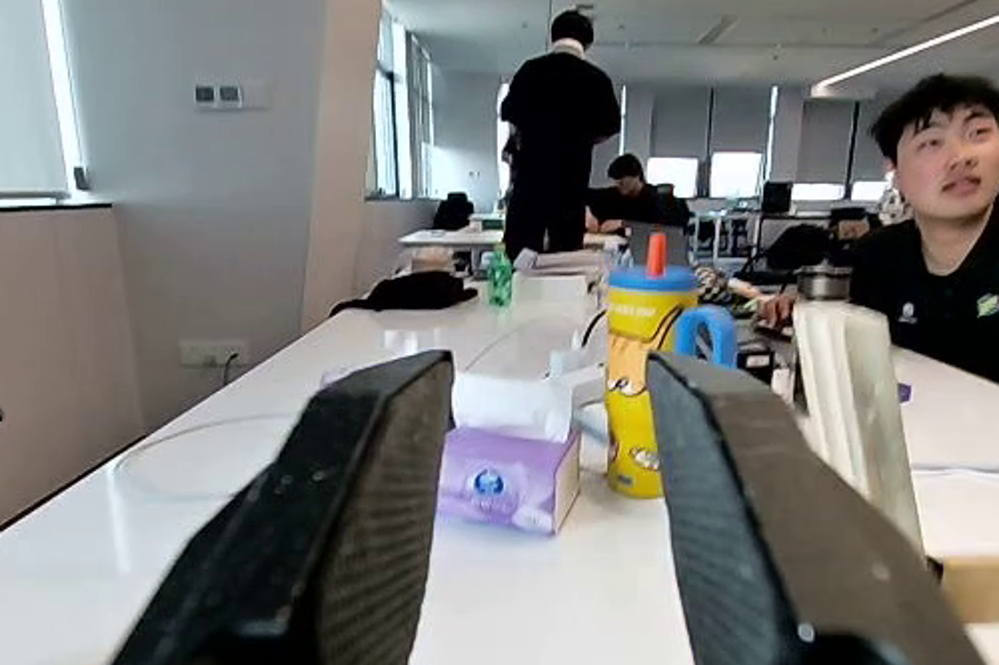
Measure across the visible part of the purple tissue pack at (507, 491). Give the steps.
True span ≈ 7.3 cm
Edges: (507, 525), (509, 435)
Apparent span = √((509 − 507)² + (525 − 435)²) = 90 px
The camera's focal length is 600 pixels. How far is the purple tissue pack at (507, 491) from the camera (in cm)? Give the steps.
Depth = focal length × true span / apparent span = 600 × 7.3 / 90 = 48.7 cm
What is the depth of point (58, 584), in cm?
42.1
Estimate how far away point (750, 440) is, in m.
0.067
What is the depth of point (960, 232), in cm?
100.9
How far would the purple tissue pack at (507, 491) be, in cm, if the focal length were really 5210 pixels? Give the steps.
Depth = focal length × true span / apparent span = 5210 × 7.3 / 90 = 422.6 cm
